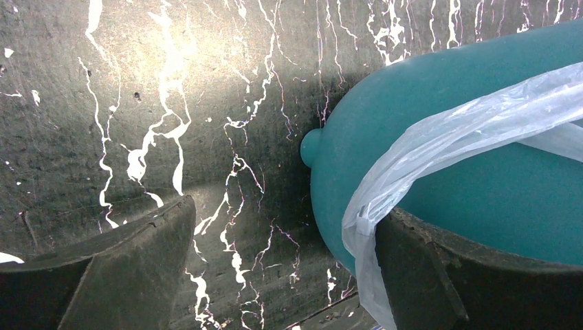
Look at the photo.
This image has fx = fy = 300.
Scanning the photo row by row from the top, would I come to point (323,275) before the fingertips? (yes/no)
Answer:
No.
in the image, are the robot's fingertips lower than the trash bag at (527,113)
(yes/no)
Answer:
Yes.
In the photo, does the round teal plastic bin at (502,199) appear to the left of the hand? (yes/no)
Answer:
no
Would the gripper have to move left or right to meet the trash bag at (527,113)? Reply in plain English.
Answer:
That's right.
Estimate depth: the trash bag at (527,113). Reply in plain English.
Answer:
10.5 centimetres, roughly.
